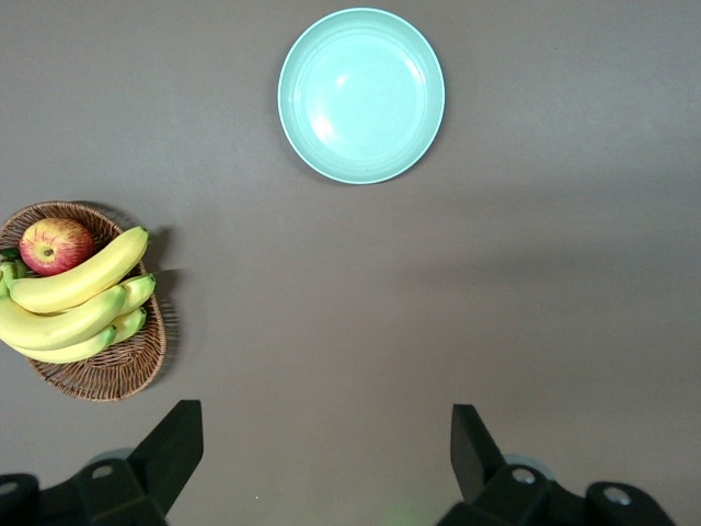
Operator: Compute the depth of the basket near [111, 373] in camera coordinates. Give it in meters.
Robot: 0.603
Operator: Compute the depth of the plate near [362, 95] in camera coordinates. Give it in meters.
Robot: 0.523
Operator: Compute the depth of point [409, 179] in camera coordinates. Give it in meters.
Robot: 0.550
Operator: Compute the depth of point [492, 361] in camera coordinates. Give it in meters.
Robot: 0.606
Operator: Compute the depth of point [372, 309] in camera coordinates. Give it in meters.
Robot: 0.589
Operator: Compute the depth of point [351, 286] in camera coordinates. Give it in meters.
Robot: 0.582
